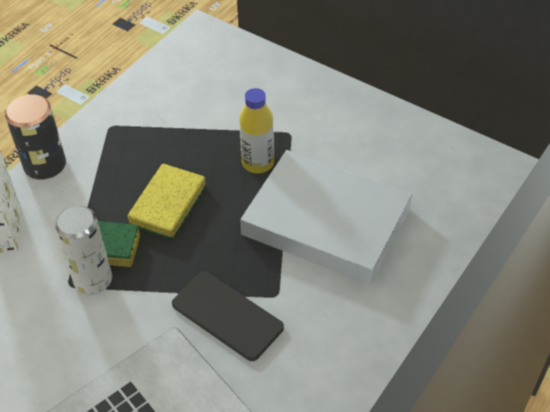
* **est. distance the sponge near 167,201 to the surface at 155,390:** 0.30 meters.
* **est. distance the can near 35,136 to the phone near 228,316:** 0.39 meters.
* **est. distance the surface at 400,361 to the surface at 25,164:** 0.62 meters.
